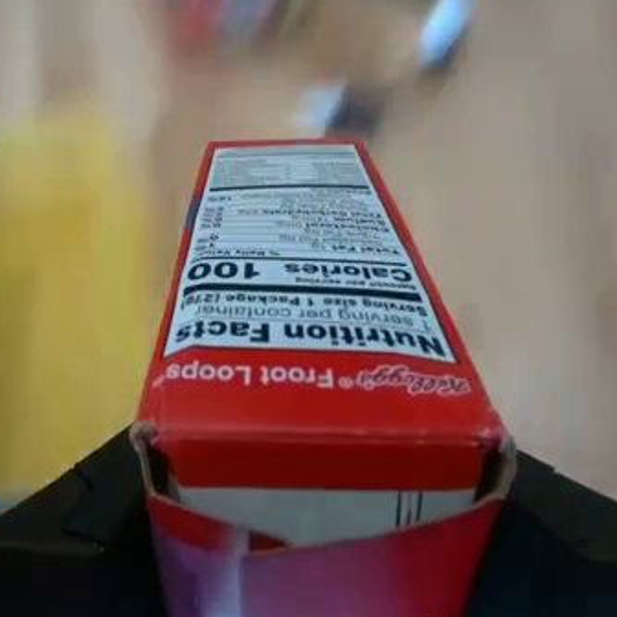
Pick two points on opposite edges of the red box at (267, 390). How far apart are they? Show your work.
Physical span ≈ 3.9 cm
Endpoints: (144, 390), (483, 390)
Apparent span = 483 − 144 = 339 px
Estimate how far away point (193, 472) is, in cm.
6.2
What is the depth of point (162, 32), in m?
0.37
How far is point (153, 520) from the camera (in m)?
0.07
